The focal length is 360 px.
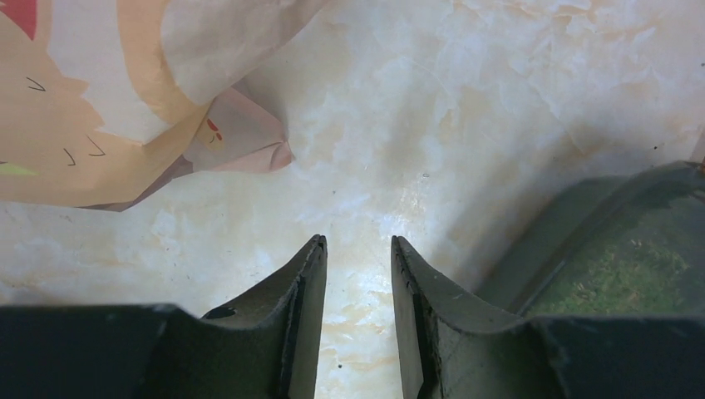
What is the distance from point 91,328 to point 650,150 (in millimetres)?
352

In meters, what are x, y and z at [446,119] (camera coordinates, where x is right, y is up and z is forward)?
(0.059, 0.054, 0.240)

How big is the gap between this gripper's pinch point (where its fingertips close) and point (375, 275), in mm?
116

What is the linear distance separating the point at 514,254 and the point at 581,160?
0.282 ft

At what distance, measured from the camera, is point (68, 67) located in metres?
0.109

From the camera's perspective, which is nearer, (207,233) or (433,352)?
(433,352)

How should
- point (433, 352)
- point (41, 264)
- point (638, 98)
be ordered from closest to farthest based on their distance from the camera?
point (433, 352) → point (41, 264) → point (638, 98)

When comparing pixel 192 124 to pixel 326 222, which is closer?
pixel 192 124

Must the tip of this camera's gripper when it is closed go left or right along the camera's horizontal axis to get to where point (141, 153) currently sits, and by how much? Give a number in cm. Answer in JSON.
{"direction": "left", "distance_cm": 7.7}

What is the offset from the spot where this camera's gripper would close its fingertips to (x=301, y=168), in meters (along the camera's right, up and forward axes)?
(-0.037, 0.039, 0.082)

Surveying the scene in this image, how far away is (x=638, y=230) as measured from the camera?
219 mm

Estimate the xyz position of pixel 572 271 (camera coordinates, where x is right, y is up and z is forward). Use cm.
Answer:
(14.0, -4.7, 23.3)

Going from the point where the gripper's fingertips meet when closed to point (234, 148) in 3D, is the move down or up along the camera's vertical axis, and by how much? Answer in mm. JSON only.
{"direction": "up", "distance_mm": 48}

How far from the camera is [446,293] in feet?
0.287

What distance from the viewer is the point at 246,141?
203 millimetres

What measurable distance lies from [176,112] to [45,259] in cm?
17.8

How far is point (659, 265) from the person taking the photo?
0.205 metres

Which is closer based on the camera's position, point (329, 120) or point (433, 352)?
point (433, 352)

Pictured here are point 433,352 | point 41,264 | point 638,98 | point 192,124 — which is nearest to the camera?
point 433,352

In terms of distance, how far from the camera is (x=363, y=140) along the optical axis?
0.234 m

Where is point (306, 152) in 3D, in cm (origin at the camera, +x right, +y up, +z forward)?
(-3.3, 3.0, 22.9)

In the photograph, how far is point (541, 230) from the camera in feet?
0.865

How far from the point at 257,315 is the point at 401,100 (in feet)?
0.620

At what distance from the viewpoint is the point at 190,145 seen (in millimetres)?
181

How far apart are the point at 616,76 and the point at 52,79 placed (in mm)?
320

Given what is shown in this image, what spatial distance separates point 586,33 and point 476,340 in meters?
0.277

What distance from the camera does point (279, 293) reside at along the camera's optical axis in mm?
86
